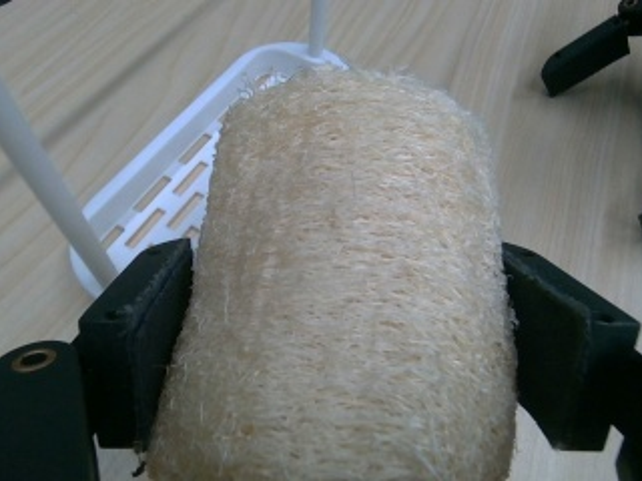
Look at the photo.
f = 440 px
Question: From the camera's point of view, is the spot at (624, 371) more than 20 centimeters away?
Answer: No.

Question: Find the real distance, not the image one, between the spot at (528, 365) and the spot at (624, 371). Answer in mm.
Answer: 15 millimeters.

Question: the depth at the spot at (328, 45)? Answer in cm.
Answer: 26.8 centimeters.

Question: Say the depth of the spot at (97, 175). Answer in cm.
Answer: 19.5 centimeters.

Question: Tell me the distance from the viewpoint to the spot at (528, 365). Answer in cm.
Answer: 8.1 centimeters.

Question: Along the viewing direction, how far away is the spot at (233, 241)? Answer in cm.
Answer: 7.3 centimeters.

